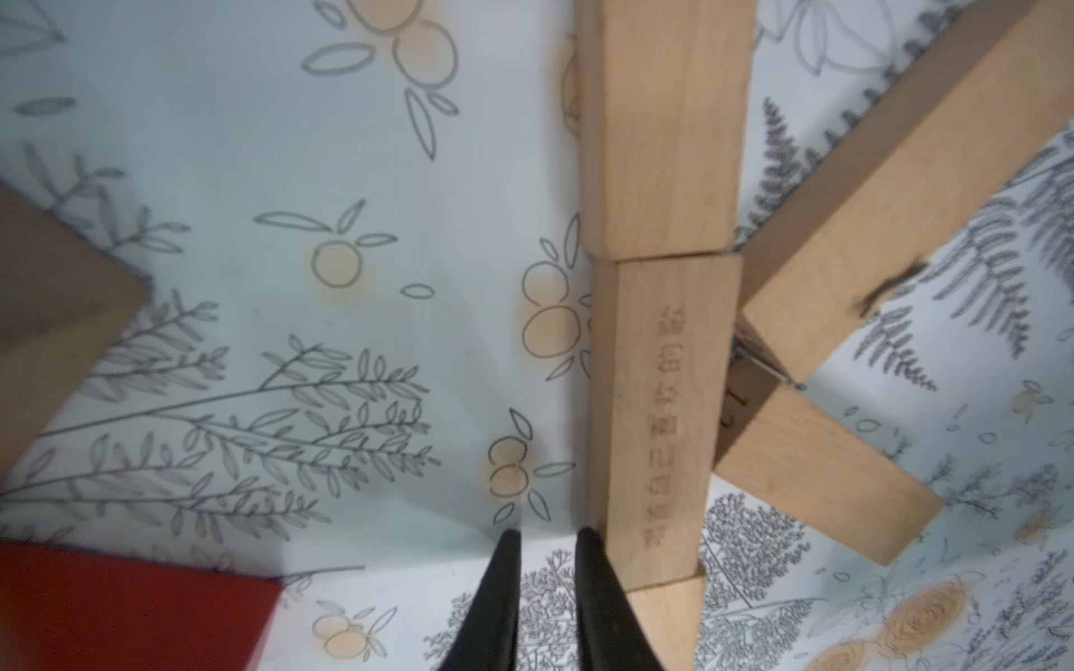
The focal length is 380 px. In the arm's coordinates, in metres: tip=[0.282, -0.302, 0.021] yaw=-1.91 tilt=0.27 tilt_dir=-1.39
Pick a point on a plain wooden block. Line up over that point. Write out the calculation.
Plain wooden block: at (665, 57)
Going straight down, the gripper lands at: (539, 534)
Offset right in the image ≈ 0.017 m
Offset up in the image ≈ 0.097 m
Image right, in the arm's axes = (cos(yaw), sin(yaw)) = (cos(-1.91), sin(-1.91)) = (-0.333, -0.943)
Image up, in the arm's axes = (-sin(yaw), cos(yaw)) = (0.943, -0.333)
Move = offset right × image right + offset up × image up = 0.017 × (-0.333, -0.943) + 0.097 × (0.943, -0.333) = (0.086, -0.048) m
Target = tip + move = (0.282, -0.302) + (0.086, -0.048) = (0.368, -0.350) m
Distance to move = √(0.086² + (-0.048)²) = 0.098 m
Lined up before the move (within 0.02 m)? 0.098 ≥ 0.02, so no
